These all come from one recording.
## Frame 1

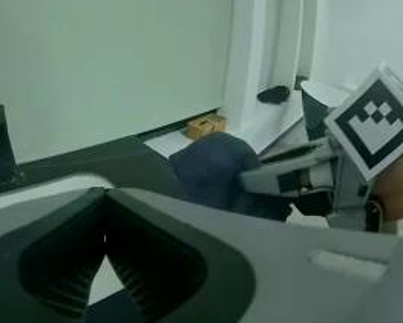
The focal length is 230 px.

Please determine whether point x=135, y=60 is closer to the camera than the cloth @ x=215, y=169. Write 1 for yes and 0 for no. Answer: 0
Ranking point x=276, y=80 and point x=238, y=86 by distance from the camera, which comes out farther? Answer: Point x=276, y=80, I'd say.
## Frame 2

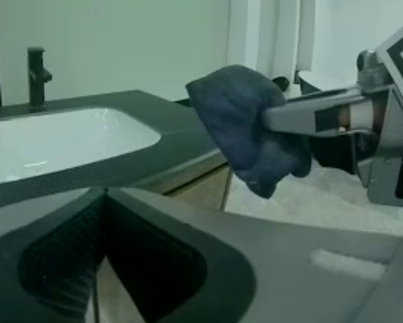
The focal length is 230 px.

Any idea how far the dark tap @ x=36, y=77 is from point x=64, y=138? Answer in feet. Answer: approx 0.6 feet
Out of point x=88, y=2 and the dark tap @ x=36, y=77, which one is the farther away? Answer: It would be point x=88, y=2.
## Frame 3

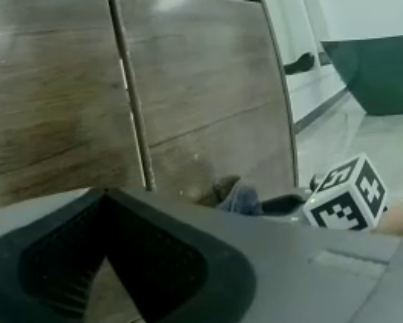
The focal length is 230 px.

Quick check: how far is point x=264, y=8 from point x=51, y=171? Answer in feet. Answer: Approximately 1.7 feet.
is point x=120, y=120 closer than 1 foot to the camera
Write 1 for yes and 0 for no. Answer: 1
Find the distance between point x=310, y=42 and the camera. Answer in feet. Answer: 7.1 feet from the camera.
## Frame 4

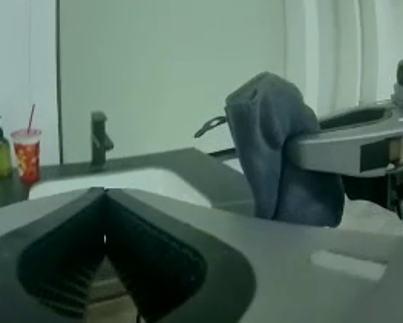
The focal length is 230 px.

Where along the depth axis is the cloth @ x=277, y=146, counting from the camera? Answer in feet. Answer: It's roughly 0.6 feet from the lens.
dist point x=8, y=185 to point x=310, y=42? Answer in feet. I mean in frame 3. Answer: Just about 8.5 feet.
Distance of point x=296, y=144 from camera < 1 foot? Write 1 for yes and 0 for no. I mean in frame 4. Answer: 1
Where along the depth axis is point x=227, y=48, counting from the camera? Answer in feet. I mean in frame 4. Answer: About 4.1 feet from the camera.
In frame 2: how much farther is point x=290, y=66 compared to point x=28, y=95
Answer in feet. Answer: by 5.1 feet
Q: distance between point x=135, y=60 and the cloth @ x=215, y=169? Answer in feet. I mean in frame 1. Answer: Approximately 2.7 feet.
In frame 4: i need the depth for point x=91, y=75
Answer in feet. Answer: About 2.8 feet from the camera.
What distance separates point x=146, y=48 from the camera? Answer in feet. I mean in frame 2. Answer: I'd say 3.5 feet.
